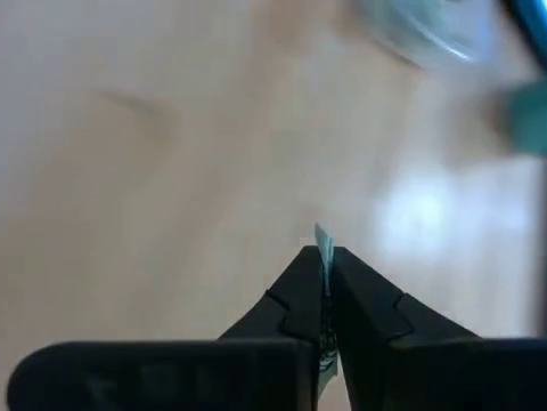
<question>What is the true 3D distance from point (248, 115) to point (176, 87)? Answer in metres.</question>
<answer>0.044</answer>
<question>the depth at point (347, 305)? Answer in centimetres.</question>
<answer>8.5</answer>
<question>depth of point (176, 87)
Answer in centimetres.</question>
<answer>19.4</answer>
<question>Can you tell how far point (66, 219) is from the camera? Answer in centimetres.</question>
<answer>16.0</answer>
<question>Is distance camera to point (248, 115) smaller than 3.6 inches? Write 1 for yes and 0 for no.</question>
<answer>0</answer>
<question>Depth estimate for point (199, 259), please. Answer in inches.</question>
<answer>7.5</answer>
